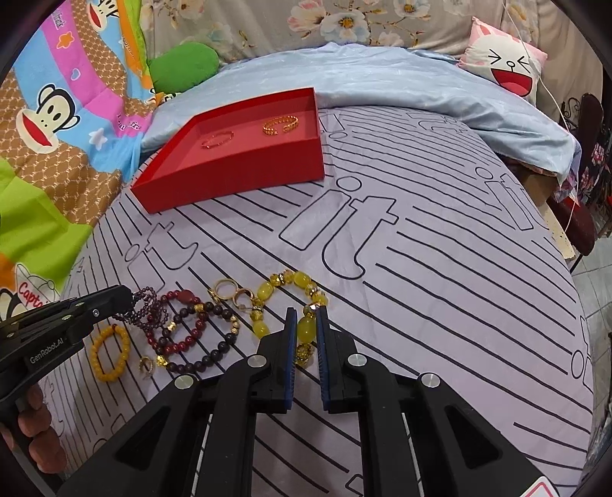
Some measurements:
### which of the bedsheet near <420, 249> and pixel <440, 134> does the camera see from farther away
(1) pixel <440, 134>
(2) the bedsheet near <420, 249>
1

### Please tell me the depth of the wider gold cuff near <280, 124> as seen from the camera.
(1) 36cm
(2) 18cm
1

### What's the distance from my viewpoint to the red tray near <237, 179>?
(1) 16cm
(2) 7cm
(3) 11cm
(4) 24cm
4

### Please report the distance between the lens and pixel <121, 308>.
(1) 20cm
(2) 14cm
2

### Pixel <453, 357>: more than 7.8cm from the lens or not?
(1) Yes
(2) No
1

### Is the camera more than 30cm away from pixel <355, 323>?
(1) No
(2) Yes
1

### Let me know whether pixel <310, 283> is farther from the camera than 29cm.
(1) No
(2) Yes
1

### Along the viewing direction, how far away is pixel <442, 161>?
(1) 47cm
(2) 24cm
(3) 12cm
2

